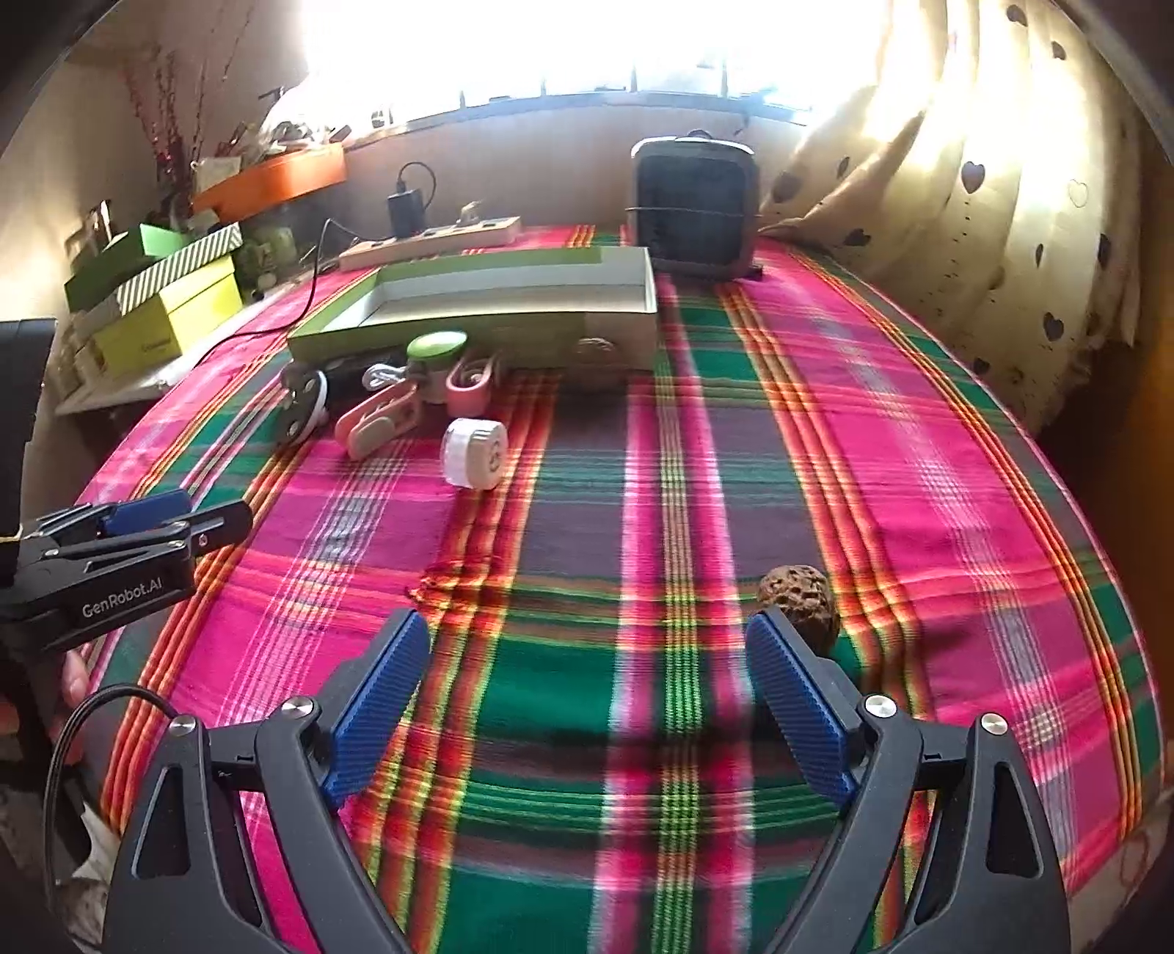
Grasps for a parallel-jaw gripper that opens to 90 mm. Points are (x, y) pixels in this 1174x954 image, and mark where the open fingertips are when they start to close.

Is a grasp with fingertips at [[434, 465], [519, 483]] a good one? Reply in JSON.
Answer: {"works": true}

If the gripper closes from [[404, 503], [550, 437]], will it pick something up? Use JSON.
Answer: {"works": true}

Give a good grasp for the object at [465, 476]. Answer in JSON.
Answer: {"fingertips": [[434, 463], [526, 474]]}

